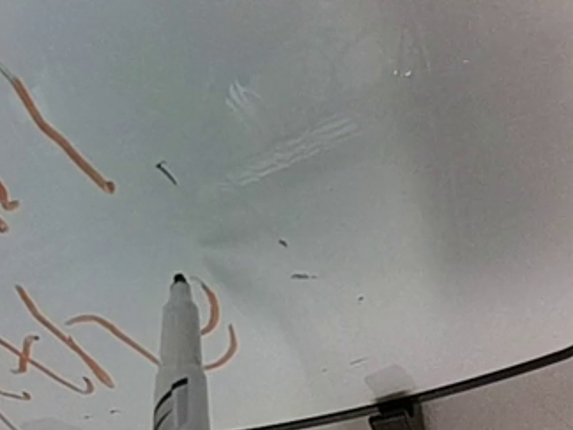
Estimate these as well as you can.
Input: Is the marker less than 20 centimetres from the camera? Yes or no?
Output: yes
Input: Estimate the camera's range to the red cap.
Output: The camera can't see the red cap from here.
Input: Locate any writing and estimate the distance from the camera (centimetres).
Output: 0,227, 15.0 centimetres
